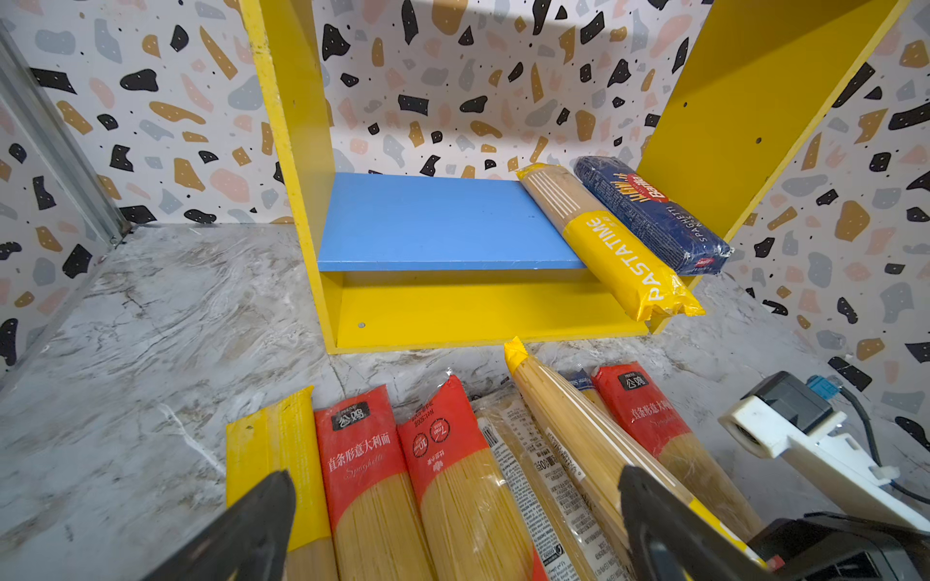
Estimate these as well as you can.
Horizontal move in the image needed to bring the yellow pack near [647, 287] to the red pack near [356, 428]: left.
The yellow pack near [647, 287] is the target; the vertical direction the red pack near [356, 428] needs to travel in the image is up.
